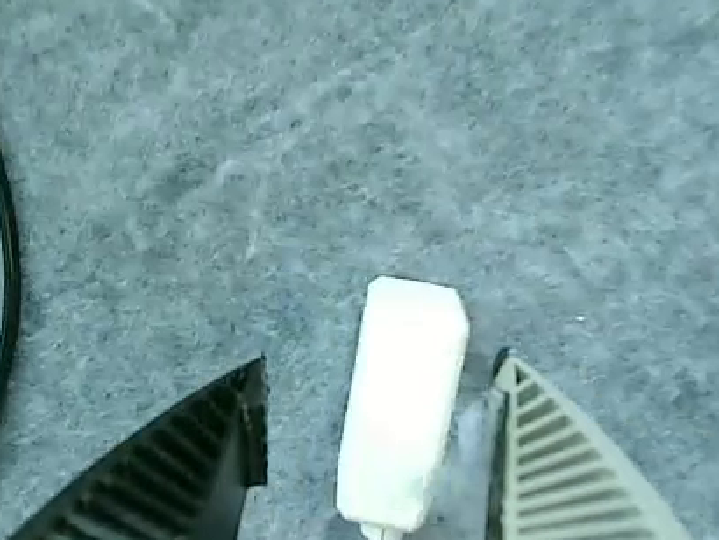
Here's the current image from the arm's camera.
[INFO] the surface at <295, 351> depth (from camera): 18.6 centimeters
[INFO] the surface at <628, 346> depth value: 18.4 centimeters
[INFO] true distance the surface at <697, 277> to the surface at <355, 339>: 7.7 centimeters
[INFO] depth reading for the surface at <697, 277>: 18.2 centimeters
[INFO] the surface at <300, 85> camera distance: 17.9 centimeters
